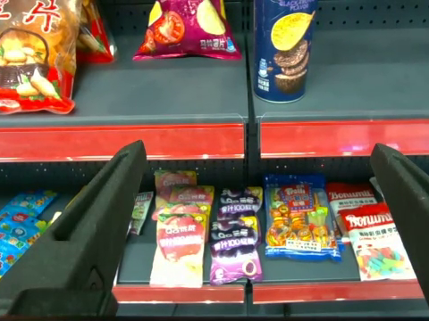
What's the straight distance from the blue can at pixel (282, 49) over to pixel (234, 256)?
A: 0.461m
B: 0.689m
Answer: A
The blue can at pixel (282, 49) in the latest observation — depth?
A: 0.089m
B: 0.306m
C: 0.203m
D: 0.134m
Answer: B
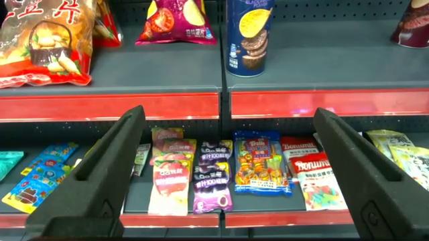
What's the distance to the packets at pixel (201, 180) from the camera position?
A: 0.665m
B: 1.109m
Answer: A
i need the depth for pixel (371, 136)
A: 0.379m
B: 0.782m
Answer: B
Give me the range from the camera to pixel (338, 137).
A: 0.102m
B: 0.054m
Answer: A
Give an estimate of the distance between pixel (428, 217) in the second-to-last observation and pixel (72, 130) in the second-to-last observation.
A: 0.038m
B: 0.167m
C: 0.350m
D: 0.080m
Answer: C
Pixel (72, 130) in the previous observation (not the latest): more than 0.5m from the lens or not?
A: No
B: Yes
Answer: A
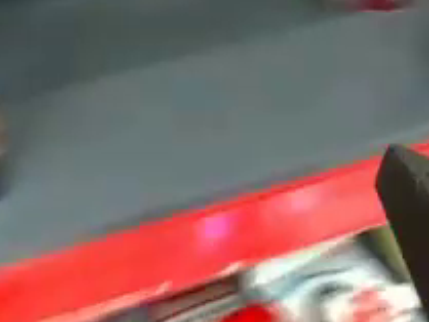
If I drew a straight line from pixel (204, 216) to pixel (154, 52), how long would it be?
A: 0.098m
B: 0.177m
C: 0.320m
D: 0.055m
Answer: B
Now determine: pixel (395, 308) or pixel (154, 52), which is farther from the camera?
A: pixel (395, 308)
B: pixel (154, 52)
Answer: A
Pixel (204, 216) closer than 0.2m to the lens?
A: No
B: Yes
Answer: A
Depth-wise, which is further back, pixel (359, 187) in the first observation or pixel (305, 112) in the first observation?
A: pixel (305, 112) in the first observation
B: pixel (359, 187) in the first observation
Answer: B
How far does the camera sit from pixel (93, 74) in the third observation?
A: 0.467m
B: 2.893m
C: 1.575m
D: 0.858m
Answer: A
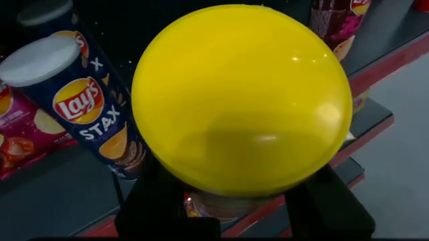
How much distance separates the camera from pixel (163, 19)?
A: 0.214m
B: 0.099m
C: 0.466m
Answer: C
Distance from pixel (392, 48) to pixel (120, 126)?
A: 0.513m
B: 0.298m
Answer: A
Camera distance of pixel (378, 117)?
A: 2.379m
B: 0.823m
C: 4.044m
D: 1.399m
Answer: B
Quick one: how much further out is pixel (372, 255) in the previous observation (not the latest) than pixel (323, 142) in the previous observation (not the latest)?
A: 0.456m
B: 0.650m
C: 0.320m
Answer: A
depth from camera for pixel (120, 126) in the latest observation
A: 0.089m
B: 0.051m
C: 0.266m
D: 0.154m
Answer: C
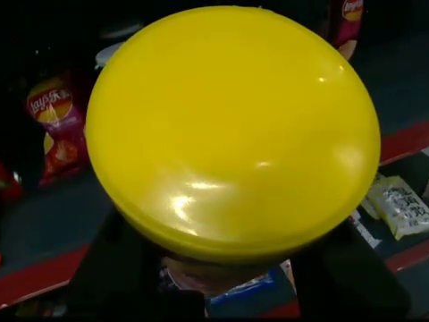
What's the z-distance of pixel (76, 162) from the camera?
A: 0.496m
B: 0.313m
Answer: A
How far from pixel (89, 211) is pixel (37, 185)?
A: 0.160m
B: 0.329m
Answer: A
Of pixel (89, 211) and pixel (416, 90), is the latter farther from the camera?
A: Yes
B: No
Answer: A
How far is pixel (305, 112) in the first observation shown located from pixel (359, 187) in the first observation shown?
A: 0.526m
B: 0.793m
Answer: A
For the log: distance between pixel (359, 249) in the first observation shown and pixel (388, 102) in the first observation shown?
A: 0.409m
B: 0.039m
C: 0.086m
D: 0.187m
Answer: A
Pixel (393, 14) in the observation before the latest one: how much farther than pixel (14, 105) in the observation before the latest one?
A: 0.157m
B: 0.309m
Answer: A
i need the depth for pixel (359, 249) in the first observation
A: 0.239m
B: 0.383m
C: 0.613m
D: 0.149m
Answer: C
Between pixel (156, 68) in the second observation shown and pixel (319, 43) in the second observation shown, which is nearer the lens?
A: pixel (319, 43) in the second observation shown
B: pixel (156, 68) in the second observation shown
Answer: B
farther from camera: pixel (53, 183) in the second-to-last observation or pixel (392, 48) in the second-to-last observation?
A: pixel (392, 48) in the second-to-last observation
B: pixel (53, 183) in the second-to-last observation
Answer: A
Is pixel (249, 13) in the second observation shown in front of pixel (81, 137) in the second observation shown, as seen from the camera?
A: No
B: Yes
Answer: B
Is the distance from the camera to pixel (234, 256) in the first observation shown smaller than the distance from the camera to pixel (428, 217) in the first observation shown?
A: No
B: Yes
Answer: A
